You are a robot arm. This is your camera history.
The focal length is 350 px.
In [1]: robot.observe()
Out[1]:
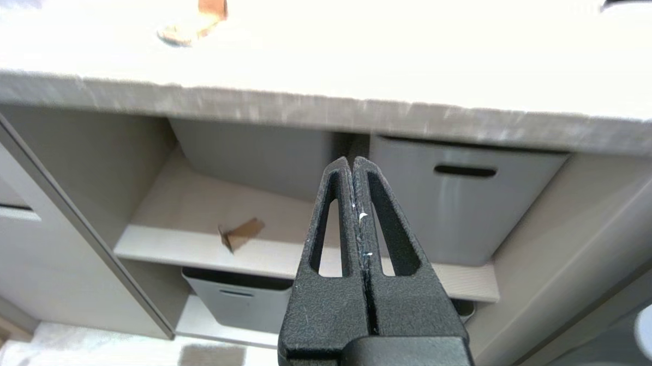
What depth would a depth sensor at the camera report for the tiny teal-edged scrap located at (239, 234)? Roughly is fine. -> 69 centimetres
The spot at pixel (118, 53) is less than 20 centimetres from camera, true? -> no
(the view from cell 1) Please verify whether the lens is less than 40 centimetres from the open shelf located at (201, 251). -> no
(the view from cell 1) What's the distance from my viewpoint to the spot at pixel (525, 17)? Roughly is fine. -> 40 centimetres
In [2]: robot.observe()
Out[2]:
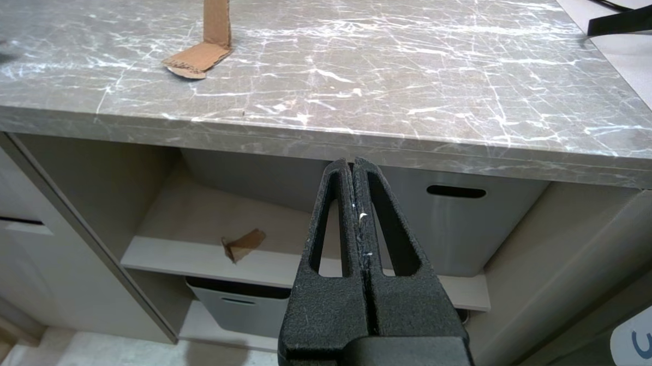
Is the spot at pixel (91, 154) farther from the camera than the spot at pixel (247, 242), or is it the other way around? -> the spot at pixel (247, 242)
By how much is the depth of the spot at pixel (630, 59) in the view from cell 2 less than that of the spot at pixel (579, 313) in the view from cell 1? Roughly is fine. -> 12 centimetres
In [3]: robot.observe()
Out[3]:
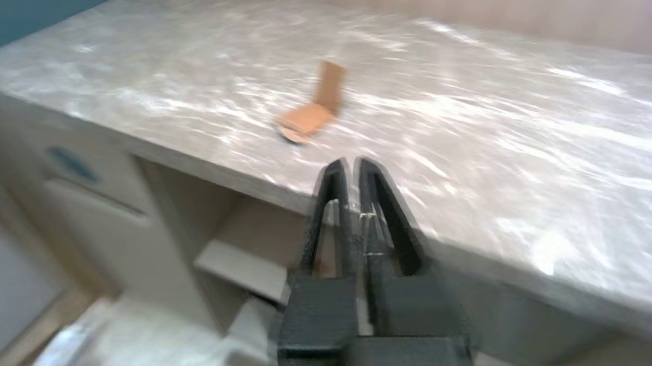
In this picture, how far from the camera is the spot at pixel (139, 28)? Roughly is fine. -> 61 centimetres
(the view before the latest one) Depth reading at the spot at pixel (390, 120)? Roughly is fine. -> 33 centimetres
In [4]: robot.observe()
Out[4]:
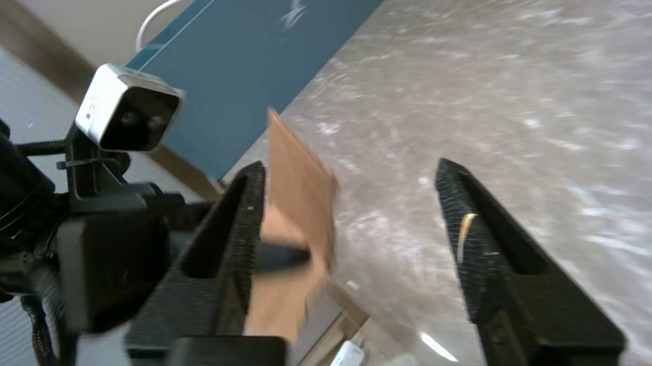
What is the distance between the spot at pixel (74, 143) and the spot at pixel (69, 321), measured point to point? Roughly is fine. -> 10 centimetres
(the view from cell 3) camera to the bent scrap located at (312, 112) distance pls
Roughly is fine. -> 44 centimetres
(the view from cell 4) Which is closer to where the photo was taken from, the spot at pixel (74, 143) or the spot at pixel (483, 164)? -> the spot at pixel (74, 143)
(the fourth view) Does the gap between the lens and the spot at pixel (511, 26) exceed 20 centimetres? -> yes
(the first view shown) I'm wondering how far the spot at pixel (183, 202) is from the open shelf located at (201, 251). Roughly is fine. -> 14 centimetres
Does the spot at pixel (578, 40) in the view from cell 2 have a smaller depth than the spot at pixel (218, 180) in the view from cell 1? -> yes
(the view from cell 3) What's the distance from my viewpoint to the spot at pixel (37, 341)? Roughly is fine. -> 100 centimetres
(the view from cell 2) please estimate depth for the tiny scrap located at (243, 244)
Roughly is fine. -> 72 centimetres
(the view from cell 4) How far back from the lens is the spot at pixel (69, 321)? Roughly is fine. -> 14 centimetres
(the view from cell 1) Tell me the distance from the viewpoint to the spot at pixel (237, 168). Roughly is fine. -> 73 centimetres
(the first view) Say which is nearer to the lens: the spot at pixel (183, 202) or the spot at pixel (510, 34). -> the spot at pixel (510, 34)
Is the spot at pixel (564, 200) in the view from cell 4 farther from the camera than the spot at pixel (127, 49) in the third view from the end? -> no
